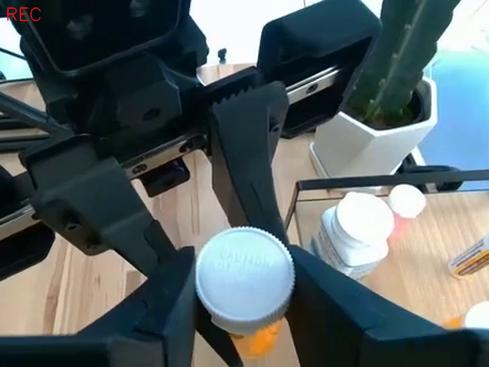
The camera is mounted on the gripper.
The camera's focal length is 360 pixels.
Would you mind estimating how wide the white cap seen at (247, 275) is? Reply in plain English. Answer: Looks like 1 inch.
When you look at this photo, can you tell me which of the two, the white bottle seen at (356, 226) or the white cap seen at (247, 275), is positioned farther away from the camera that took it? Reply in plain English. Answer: The white bottle lies farther out.
